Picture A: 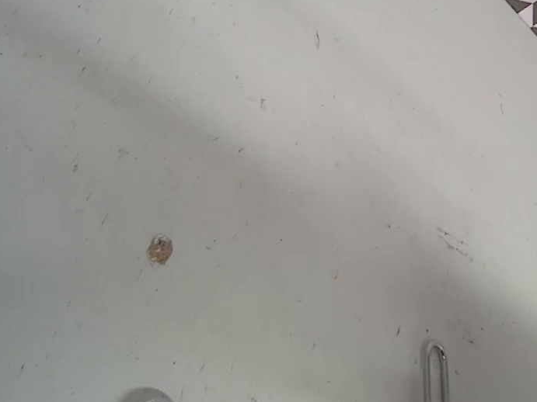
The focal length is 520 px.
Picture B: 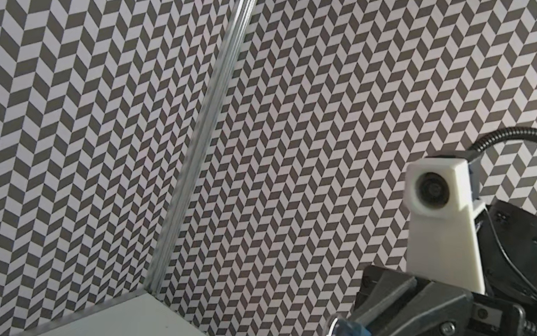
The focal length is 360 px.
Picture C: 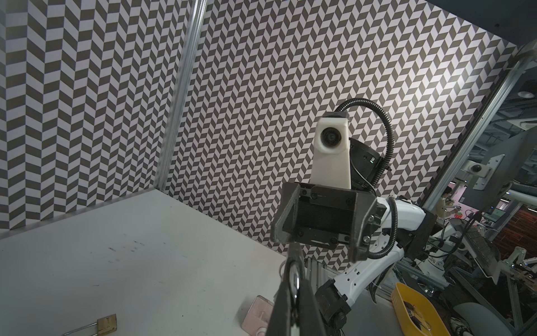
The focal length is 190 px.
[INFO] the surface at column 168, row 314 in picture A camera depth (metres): 0.222
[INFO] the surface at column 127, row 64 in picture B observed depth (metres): 0.658
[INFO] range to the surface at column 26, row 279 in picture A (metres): 0.198
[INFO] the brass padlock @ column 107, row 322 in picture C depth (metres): 0.346
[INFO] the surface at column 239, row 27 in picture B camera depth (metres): 0.839
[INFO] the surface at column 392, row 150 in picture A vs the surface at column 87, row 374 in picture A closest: surface at column 87, row 374 in picture A
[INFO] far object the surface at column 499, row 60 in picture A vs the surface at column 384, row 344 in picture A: surface at column 499, row 60 in picture A
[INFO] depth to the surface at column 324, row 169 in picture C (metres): 0.222
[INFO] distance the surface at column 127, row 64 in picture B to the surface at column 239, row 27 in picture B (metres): 0.285
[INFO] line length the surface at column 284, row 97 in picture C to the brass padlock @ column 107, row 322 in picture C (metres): 0.714
